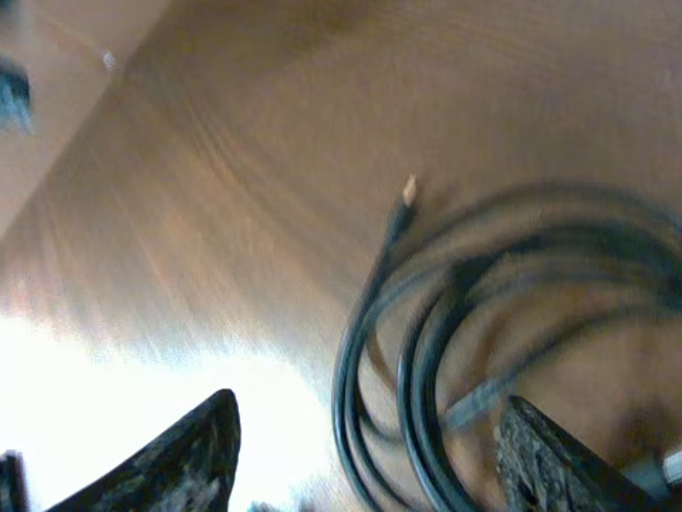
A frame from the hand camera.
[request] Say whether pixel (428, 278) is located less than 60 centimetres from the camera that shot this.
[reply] yes
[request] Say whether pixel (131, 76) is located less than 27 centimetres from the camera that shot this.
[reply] no
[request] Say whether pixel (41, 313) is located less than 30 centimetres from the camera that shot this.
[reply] no
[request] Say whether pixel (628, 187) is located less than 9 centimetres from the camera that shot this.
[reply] no
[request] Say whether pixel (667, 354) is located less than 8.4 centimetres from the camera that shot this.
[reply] no
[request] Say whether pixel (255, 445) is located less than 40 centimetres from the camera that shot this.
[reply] yes
